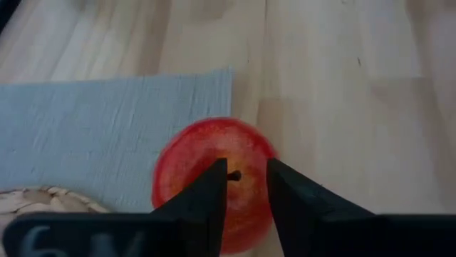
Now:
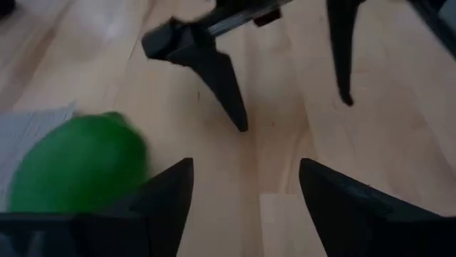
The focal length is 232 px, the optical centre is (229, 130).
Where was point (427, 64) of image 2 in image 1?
out of view
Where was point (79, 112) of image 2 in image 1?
[226, 76]
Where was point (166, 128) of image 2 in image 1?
[328, 95]
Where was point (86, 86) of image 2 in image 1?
[224, 47]
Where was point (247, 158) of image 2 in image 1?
[431, 131]
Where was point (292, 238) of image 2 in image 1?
out of view
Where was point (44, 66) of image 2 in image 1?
[173, 26]
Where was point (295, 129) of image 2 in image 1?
out of view
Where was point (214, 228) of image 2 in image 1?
[407, 200]
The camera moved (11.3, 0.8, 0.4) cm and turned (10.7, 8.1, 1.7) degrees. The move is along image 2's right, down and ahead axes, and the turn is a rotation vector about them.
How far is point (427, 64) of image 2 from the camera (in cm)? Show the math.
Match in image 1: out of view, so can't triangulate
Depth by eye ≈ 22.6 cm
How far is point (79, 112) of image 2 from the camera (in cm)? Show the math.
Match in image 1: (226, 76)
Lens distortion: small
Corrected for the turn = (226, 76) rotated by (-10.7, -8.1, -1.7) degrees = (192, 121)
Parallax in x = 192 - 79 = 113 px
Pixels from centre = 192 - 229 = -37 px
Depth = (focal length × move right - pixels from centre × move ahead) / parallax = (232 × 11.3 - (-37) × 0.4) / 113 = (2621.6 - (-14.8)) / 113 = 2636.4 / 113 = 23.3 cm
